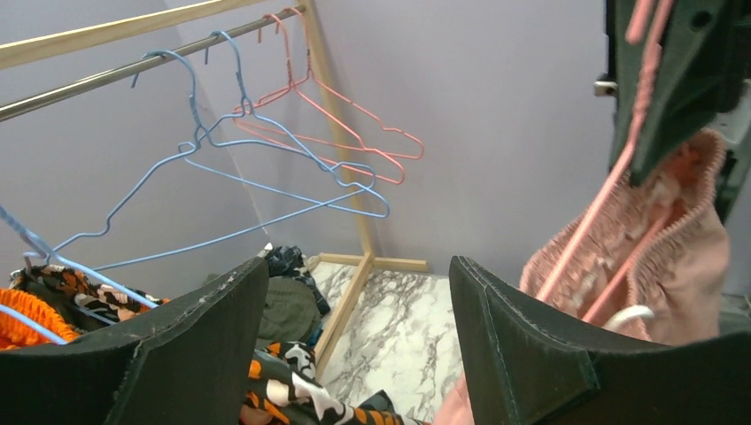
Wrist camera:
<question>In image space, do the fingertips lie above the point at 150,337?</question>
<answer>Yes.</answer>
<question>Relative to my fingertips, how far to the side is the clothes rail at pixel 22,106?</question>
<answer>The lateral shift required before the jaws line up with the clothes rail at pixel 22,106 is 0.253 m left.</answer>
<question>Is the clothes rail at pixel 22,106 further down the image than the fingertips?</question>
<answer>No.</answer>
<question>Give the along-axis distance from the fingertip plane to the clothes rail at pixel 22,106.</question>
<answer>Depth-wise, along the approach, the clothes rail at pixel 22,106 lies in front of the fingers by 0.162 m.</answer>
